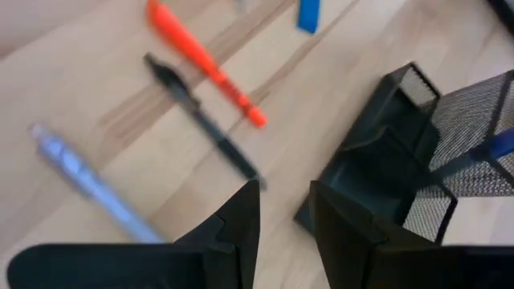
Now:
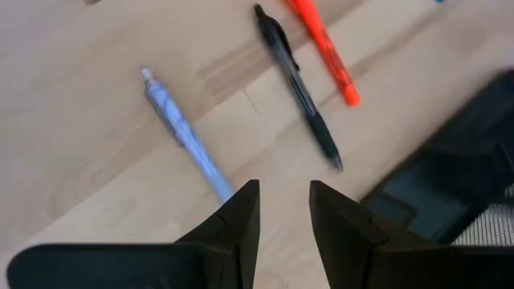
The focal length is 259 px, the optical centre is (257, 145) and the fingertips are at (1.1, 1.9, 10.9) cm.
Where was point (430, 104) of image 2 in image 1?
[333, 112]
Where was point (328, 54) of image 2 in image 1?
[226, 86]
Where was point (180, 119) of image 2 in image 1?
[81, 168]
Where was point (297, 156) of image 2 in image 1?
[219, 183]
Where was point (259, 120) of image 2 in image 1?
[172, 156]
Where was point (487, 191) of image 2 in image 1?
[408, 178]
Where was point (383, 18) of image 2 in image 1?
[269, 51]
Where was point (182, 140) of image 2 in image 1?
[87, 189]
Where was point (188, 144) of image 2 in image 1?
[95, 192]
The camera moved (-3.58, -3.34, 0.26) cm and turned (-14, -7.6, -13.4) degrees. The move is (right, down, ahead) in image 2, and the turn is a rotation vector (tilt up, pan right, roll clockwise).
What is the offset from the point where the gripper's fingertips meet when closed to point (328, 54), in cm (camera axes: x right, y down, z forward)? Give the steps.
Same point in image 1: (226, 86)
Lens distortion: small
With the camera's turn undone = (226, 86) rotated by (14, 7.6, 13.4) degrees = (283, 13)
Parallax in x = 283 − 328 = -45 px
Pixels from centre = 283 − 257 = 26 px
Depth = (focal length × move right − pixels from centre × move ahead) / parallax = (259 × (-3.58) − 26 × 0.26) / (-45) = (-927.22 − 6.76) / (-45) = -933.98 / (-45) = 20.8 cm
Right of the camera = (x − centre x) × depth / focal length = (328 − 257) × 20.8 / 259 = 5.7 cm
Down from the camera = (y − centre y) × depth / focal length = (54 − 145) × 20.8 / 259 = -7.3 cm
From the fingertips = (right, down, depth) − fingertips = (5.7, -7.3, 20.8) − (1.1, 1.9, 10.9) = (4.6, -9.2, 9.9) cm
Between the fingers? no
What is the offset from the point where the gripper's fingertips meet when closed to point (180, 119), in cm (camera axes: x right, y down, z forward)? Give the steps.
Same point in image 1: (81, 168)
Lens distortion: small
With the camera's turn undone = (81, 168) rotated by (14, 7.6, 13.4) degrees = (130, 70)
Parallax in x = 130 − 180 = -50 px
Pixels from centre = 130 − 257 = -127 px
Depth = (focal length × move right − pixels from centre × move ahead) / parallax = (259 × (-3.58) − (-127) × 0.26) / (-50) = (-927.22 − (-33.02)) / (-50) = -894.2 / (-50) = 17.9 cm
Right of the camera = (x − centre x) × depth / focal length = (180 − 257) × 17.9 / 259 = -5.3 cm
Down from the camera = (y − centre y) × depth / focal length = (119 − 145) × 17.9 / 259 = -1.8 cm
From the fingertips = (right, down, depth) − fingertips = (-5.3, -1.8, 17.9) − (1.1, 1.9, 10.9) = (-6.4, -3.7, 7.0) cm
Between the fingers? no
